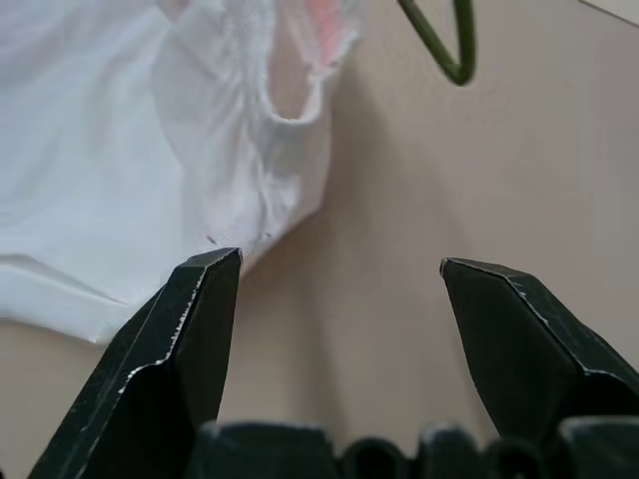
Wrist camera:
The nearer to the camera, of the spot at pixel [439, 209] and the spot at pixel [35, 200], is the spot at pixel [439, 209].
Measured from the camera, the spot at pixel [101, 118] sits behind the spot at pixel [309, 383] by 0.079 m.
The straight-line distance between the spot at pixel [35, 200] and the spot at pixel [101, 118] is 0.058 m.
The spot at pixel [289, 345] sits 0.153 m from the camera.
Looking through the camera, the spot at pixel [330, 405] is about 0.143 m away.
